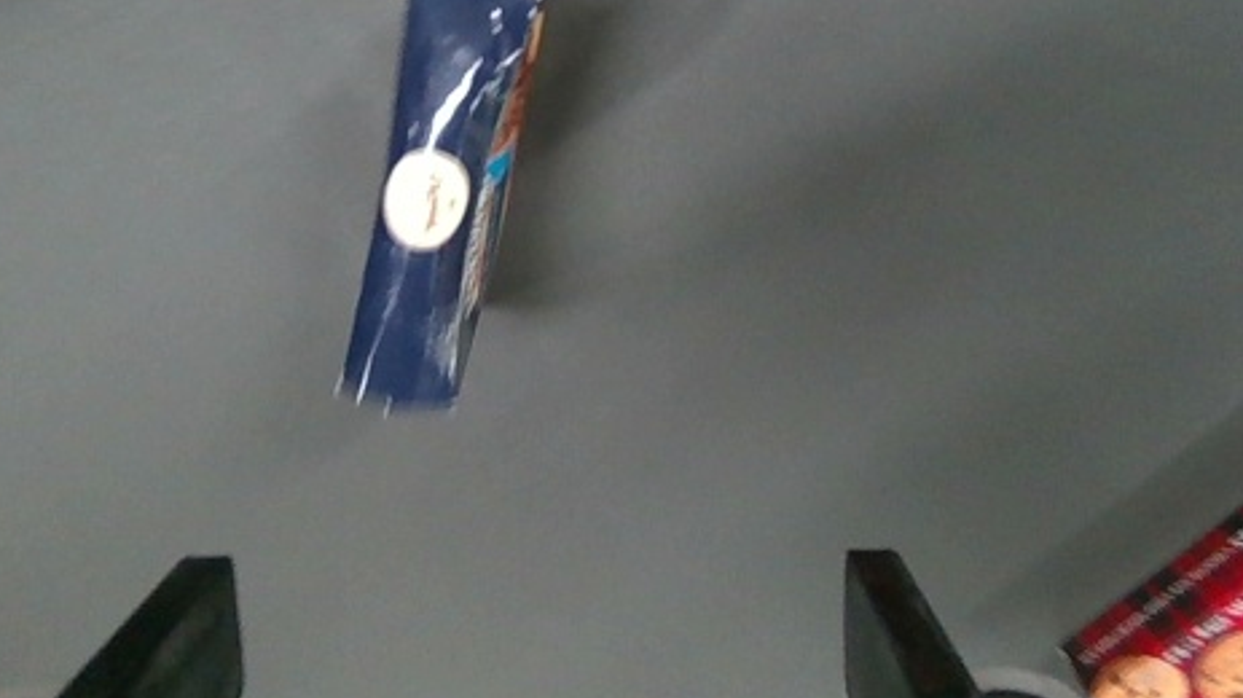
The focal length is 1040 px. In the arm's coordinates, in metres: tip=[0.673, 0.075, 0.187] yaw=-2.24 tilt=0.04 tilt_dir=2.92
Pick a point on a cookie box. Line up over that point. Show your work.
Cookie box: pixel (449, 183)
Spot straight below the gripper: (561, 226)
Error right in the picture ~ -0.029 m
Error up in the picture ~ 0.035 m
Picture right, in the arm's axes = (cos(yaw), sin(yaw)) = (cos(-2.24), sin(-2.24)) = (-0.620, -0.784)
Picture up, in the arm's axes = (-sin(yaw), cos(yaw)) = (0.784, -0.620)
Move = error right * picture right + error up * picture up = -0.029 * (-0.620, -0.784) + 0.035 * (0.784, -0.620) = (0.045, 0.001) m
Target = tip + move = (0.673, 0.075) + (0.045, 0.001) = (0.718, 0.076) m
Length of the move = sqrt(0.045**2 + 0.001**2) = 0.045 m
Lined up before the move (within 0.02 m)? 0.045 >= 0.02, so no
